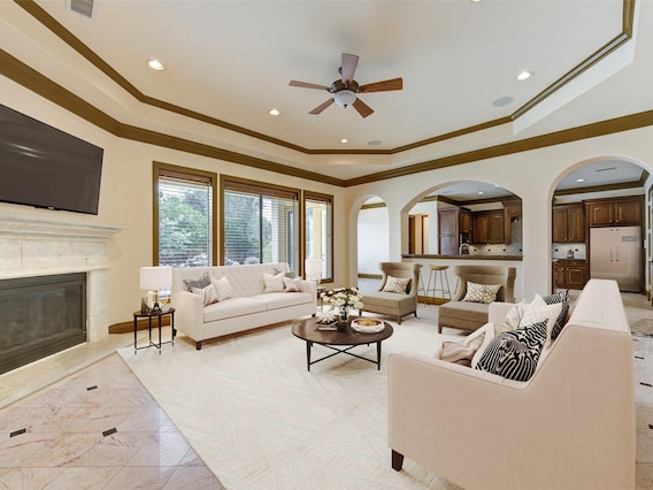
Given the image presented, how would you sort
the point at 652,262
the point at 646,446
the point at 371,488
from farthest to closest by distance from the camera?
1. the point at 652,262
2. the point at 646,446
3. the point at 371,488

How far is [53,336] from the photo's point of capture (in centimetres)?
339

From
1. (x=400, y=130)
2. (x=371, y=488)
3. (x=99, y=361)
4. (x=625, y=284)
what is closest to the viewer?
(x=371, y=488)

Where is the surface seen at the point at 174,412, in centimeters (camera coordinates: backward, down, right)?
(-234, 130, -118)

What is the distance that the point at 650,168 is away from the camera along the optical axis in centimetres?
398

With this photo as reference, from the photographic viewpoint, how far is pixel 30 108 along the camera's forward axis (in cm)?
309

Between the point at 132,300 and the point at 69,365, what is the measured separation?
136 centimetres

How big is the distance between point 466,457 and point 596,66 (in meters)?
4.02

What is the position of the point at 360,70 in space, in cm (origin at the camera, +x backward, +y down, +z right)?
(-344, -197, 39)

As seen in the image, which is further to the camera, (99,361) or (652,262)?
(652,262)

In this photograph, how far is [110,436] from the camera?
2.07 meters

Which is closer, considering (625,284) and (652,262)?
(652,262)

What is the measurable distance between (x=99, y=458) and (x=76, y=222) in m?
2.67

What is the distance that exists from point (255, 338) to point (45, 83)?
372cm

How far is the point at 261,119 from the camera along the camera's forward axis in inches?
187

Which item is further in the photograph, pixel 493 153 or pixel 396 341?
pixel 493 153

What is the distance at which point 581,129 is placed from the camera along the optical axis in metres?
4.33

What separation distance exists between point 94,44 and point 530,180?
234 inches

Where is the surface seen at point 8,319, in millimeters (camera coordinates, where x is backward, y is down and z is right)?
(-2931, 722, -3093)

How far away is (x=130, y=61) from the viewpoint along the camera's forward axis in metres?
3.27

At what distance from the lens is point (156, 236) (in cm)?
460

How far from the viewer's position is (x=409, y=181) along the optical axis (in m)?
6.49

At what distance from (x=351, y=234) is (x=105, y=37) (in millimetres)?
5826
